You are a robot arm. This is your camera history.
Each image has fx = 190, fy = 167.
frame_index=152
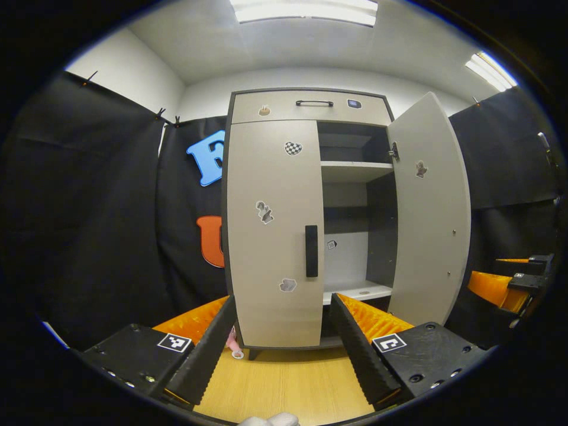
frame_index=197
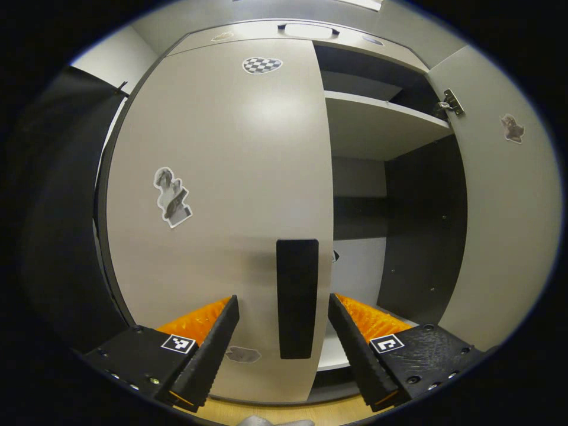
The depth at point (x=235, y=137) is 7 inches.
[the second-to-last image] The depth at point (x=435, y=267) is 12 inches.
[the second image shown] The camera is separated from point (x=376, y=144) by 13 inches.
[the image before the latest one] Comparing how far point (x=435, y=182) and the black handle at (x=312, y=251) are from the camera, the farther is the black handle at (x=312, y=251).
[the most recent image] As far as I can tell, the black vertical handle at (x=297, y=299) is 5 inches from the camera.
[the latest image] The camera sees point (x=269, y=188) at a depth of 7 inches.
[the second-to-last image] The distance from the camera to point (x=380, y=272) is 24 inches.
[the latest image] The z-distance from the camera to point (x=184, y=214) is 6 inches.
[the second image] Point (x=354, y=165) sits 18 inches from the camera.
